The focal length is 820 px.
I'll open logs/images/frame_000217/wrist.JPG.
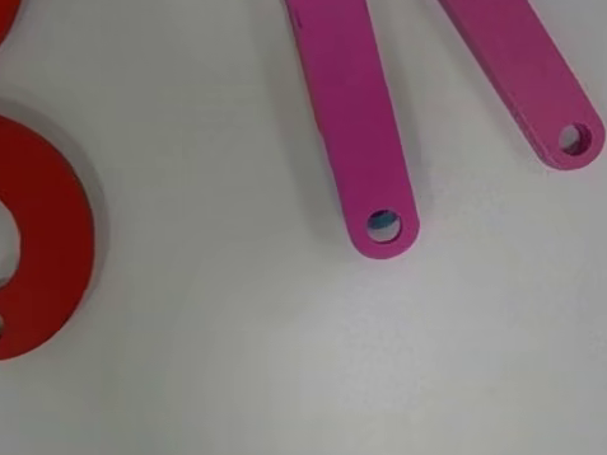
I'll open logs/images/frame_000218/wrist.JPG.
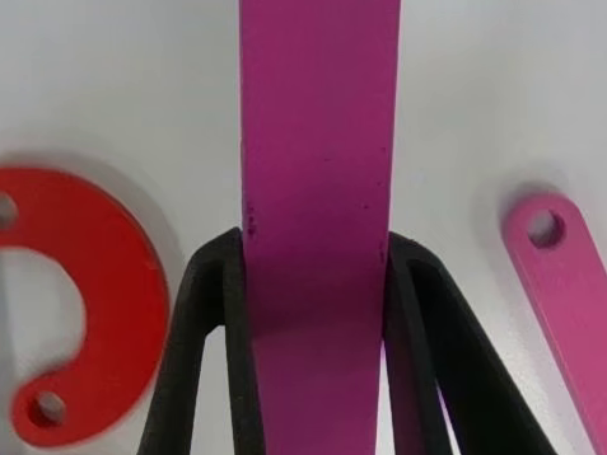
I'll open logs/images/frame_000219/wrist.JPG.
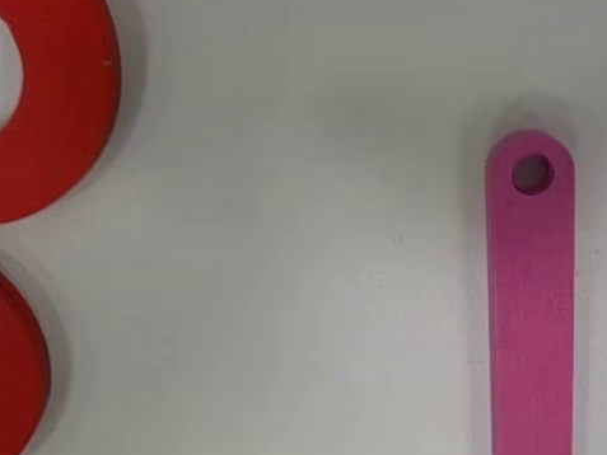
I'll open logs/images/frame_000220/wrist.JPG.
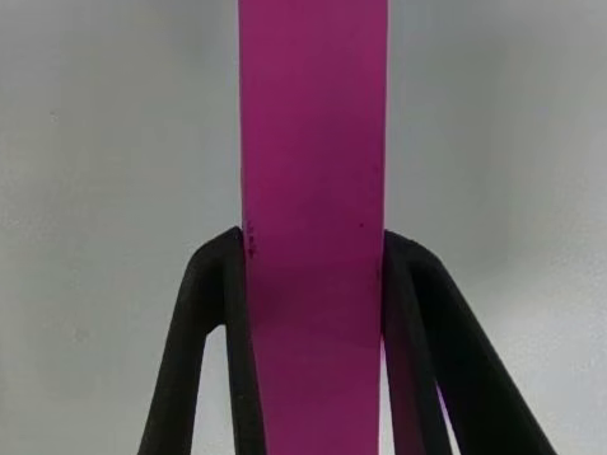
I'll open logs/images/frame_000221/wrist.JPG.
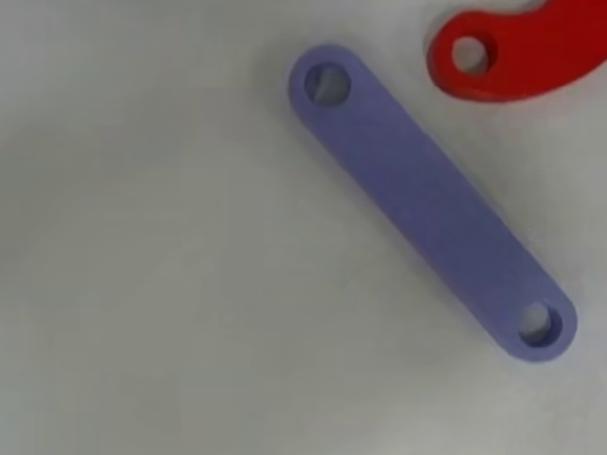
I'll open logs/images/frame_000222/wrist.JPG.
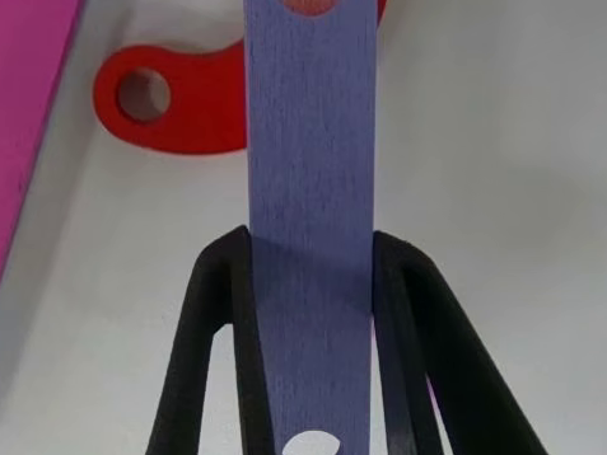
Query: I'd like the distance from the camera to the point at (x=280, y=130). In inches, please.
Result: About 4.6 in
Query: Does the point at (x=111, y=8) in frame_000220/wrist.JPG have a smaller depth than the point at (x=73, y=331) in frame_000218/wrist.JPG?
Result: Yes
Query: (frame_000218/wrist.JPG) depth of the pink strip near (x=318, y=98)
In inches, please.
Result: About 4.5 in
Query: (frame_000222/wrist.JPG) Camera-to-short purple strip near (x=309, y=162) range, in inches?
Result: About 4.7 in
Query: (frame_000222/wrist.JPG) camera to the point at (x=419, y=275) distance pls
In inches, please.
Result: About 4.6 in
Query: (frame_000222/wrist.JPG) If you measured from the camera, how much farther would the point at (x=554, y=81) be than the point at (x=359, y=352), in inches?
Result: About 1.5 in
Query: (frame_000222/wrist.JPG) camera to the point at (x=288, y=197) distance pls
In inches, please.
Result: About 4.7 in
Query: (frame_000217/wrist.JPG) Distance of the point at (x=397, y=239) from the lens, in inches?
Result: About 9.2 in
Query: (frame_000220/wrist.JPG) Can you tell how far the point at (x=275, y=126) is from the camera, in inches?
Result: About 4.6 in
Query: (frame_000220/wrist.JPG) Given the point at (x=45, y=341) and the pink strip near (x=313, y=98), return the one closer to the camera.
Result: The pink strip near (x=313, y=98)
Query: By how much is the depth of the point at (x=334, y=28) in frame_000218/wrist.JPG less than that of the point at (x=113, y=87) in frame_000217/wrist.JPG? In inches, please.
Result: 4.7 in
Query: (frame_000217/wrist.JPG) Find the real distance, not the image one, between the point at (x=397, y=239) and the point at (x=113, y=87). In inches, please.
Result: About 3.5 in
